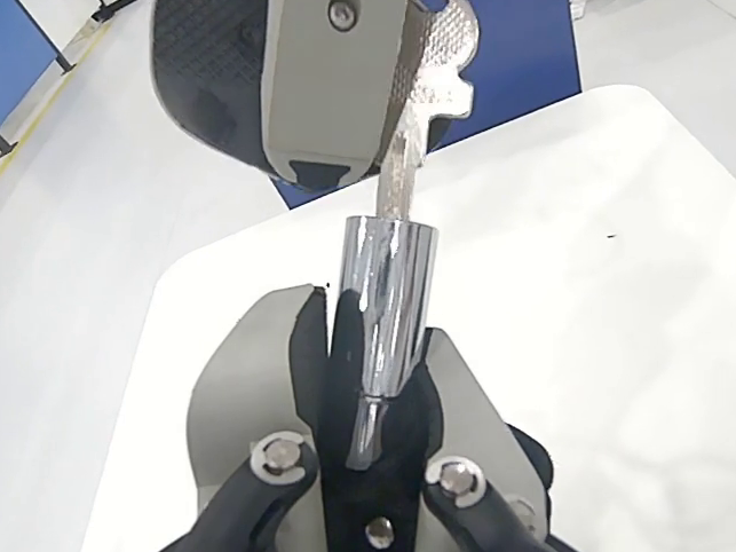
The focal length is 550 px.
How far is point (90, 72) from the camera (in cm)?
437.8
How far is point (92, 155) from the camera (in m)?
3.03
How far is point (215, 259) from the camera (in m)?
0.67
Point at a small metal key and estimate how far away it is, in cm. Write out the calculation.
Location: (437, 91)
Edges: (409, 93), (472, 105)
Apparent span = sqrt((472 - 409)**2 + (105 - 93)**2) = 64 px
Physical span ~ 1.3 cm
Distance from the camera = focal length * physical span / apparent span = 550 * 1.3 / 64 = 11.2 cm
